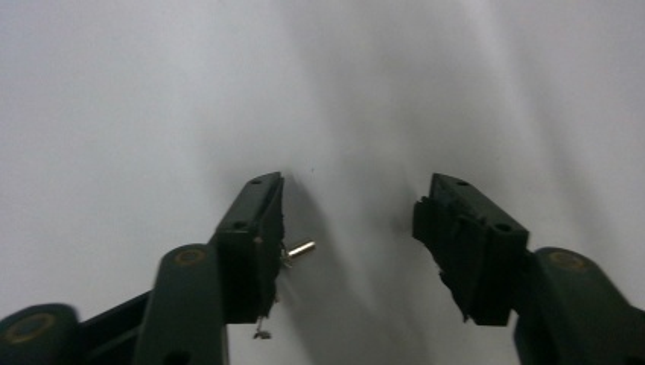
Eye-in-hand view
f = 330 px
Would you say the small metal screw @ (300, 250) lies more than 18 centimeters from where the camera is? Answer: no
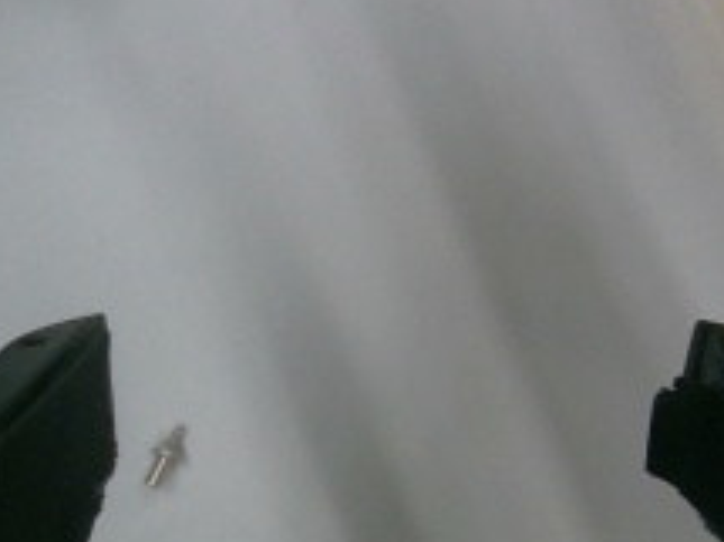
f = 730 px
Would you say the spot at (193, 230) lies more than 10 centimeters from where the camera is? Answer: yes
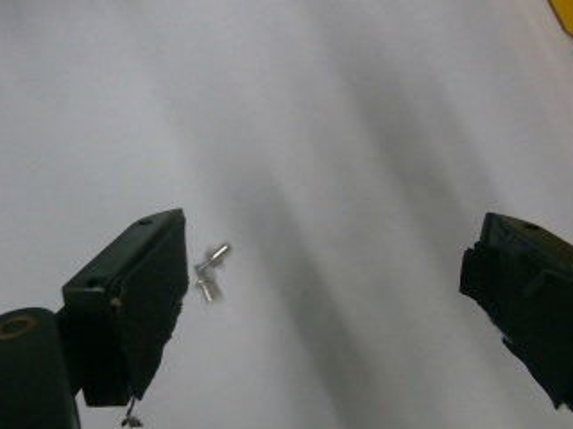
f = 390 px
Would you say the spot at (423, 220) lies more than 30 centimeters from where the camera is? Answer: no
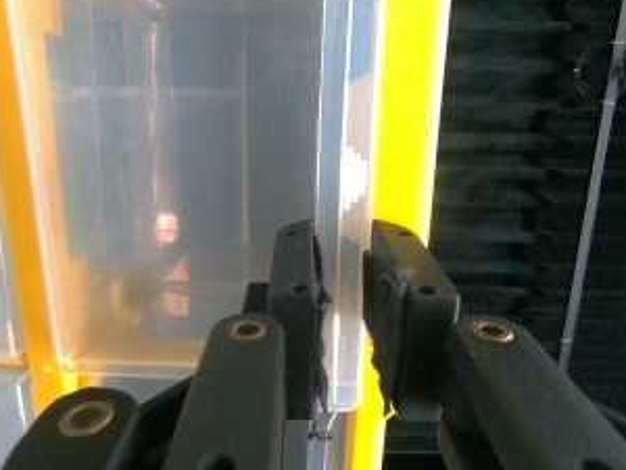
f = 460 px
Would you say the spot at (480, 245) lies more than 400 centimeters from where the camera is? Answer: no
